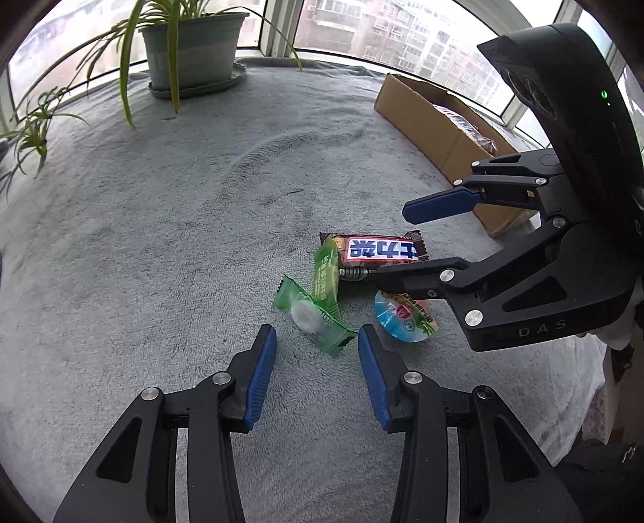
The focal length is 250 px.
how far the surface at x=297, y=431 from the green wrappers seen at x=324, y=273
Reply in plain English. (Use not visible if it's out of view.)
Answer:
Straight-line distance, the surface at x=297, y=431 to the green wrappers seen at x=324, y=273: 85 millimeters.
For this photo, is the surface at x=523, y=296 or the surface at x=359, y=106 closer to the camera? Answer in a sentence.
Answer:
Depth-wise, of the surface at x=523, y=296 and the surface at x=359, y=106, the nearer is the surface at x=523, y=296.
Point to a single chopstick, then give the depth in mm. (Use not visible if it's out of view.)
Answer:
not visible
